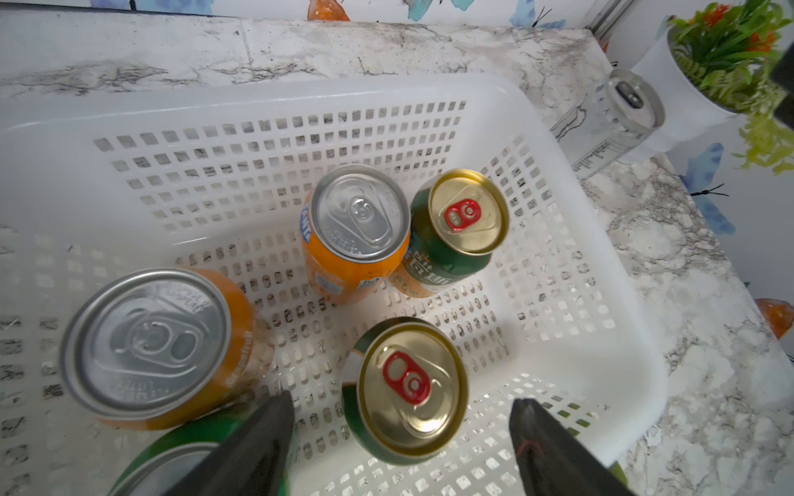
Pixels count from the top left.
The breadth of the dark green gold-topped can at (403, 373) is about 5.9 cm.
Comparing the orange can at (354, 214) with the white basket at (142, 180), the nearer to the camera is the orange can.
The segment joining the orange can at (354, 214) and the dark green gold-topped can at (403, 373) has a length of 7.8 cm.
From the lens, the silver can at (613, 121) is about 20.0 cm away.
